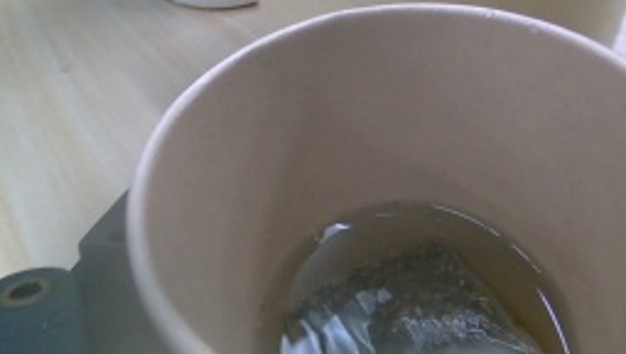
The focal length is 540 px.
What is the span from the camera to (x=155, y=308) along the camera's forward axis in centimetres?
6.3

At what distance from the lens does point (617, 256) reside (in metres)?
0.085

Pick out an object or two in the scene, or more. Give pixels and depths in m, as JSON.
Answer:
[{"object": "cup", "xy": [440, 153], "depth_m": 0.123}]

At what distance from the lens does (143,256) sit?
67 mm

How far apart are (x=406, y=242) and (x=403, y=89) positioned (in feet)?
0.145

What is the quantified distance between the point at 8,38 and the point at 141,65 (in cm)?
9.1

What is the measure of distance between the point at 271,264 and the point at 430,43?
59 millimetres

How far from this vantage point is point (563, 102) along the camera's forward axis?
0.089m

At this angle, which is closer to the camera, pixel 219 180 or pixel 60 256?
pixel 219 180

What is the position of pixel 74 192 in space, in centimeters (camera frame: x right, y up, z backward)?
(-8.6, -0.6, -19.9)

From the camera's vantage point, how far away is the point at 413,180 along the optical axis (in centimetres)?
13.3

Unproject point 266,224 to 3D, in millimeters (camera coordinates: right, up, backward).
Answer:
(-9, -10, -113)

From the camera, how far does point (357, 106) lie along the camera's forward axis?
0.113 m

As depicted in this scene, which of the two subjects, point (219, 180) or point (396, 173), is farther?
point (396, 173)

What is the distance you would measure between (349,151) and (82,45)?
204 mm

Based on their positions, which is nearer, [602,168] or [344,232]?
[602,168]

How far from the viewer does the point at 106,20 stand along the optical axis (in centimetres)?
28.8

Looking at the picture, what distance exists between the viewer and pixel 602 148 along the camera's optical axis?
8.6 cm
